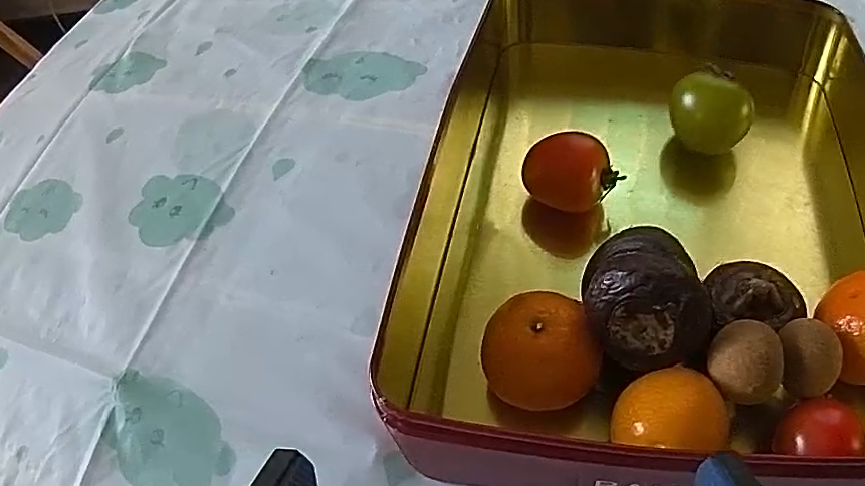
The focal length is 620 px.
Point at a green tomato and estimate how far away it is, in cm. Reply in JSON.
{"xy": [712, 109], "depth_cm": 23.8}
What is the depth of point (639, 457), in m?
0.144
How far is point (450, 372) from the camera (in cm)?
20.6
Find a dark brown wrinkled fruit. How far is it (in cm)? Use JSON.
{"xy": [646, 304], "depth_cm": 16.9}
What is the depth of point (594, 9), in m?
0.281
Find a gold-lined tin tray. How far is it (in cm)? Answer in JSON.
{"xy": [819, 196], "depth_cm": 24.3}
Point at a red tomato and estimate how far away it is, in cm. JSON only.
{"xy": [819, 427], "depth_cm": 16.1}
